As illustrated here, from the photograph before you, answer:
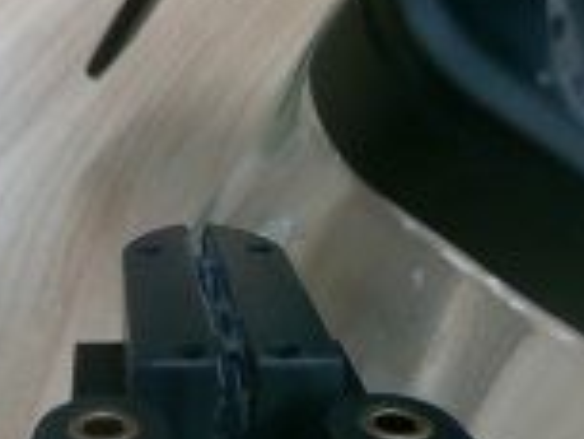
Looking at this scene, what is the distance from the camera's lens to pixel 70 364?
151 mm

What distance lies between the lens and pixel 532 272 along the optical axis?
0.102 m

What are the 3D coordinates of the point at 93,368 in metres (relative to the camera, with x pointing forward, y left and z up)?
(0.093, 0.023, -0.017)

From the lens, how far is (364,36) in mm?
97

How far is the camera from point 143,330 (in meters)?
0.089

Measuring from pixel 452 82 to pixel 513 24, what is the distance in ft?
0.047

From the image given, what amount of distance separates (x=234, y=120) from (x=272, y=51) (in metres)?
0.026

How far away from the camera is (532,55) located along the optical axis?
0.332ft

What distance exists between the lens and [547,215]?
0.320 feet

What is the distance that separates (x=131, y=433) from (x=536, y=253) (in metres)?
0.052

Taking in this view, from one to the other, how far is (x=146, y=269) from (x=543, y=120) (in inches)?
1.91

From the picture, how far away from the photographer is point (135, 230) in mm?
172

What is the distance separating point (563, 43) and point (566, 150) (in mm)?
17

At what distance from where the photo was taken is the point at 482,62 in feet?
0.313

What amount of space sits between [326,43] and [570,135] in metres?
0.029

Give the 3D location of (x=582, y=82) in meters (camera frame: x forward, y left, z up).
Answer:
(0.102, -0.031, 0.015)

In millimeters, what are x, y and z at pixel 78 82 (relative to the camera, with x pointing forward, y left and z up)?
(184, 48, 31)

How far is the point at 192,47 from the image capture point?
202mm
